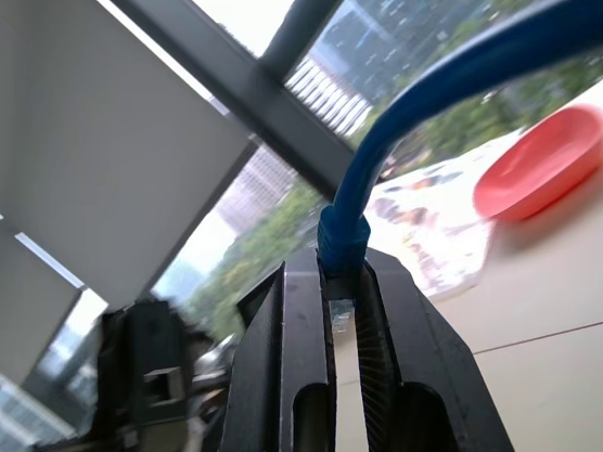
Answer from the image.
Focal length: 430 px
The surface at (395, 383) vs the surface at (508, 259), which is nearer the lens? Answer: surface at (395, 383)
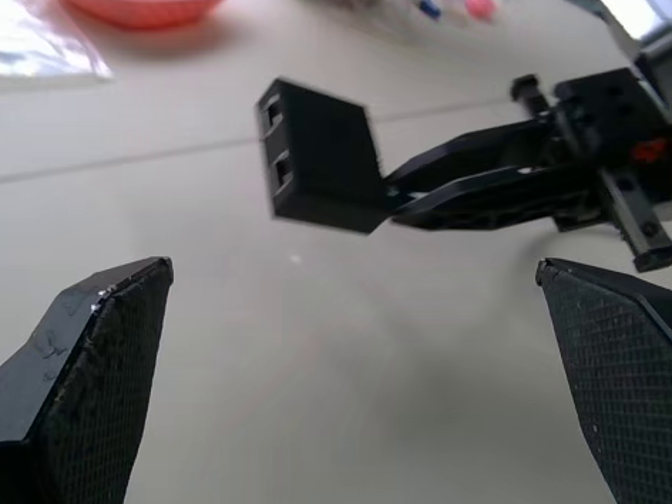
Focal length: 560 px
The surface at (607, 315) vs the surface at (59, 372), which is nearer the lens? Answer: surface at (59, 372)
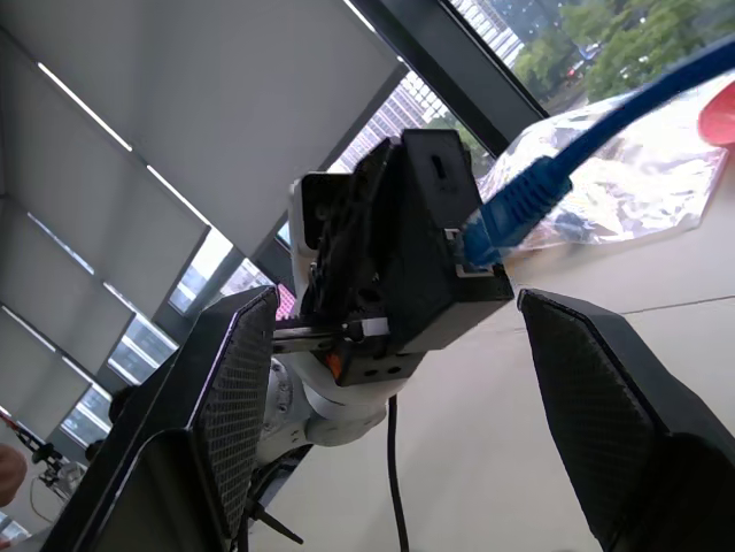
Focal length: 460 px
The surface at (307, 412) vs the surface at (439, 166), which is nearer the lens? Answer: surface at (439, 166)
